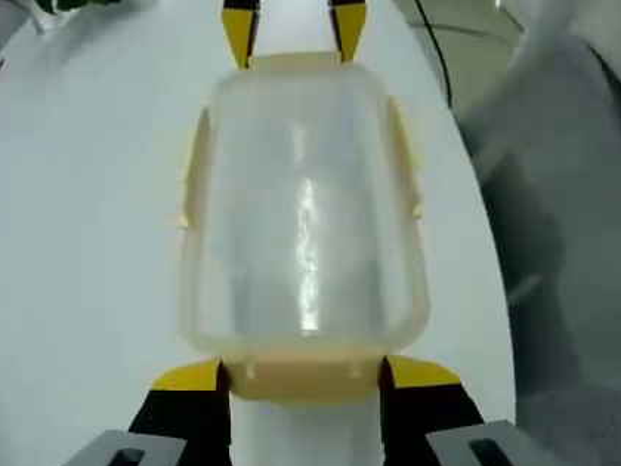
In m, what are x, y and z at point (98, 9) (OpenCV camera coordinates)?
(-0.517, -0.536, 0.484)

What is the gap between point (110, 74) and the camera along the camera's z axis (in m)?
0.364

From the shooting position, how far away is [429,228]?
0.268m

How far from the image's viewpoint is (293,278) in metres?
0.189

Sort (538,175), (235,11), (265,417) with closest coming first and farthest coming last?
(235,11)
(265,417)
(538,175)

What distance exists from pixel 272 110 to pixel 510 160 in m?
0.245

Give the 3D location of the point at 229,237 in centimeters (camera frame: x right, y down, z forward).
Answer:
(-5.1, 0.3, 19.7)

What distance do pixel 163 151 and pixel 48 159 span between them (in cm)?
19.7

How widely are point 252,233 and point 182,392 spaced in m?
0.126

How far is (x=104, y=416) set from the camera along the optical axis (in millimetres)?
197

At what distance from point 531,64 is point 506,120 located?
0.228 ft

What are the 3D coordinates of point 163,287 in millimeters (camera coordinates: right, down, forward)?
(-125, 48, 246)

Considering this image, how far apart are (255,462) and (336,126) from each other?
0.263 meters

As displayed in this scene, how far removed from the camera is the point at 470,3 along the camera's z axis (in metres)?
1.951

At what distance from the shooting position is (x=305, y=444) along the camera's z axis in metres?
0.200

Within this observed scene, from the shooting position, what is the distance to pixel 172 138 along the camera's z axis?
30.8cm

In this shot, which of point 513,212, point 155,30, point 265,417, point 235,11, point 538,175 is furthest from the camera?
point 155,30

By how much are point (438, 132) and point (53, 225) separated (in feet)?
1.458

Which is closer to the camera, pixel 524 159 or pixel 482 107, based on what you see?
pixel 524 159

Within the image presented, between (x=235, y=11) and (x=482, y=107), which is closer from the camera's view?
(x=235, y=11)

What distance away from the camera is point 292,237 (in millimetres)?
197

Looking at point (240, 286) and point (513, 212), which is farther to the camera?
point (513, 212)

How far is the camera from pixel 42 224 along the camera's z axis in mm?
268
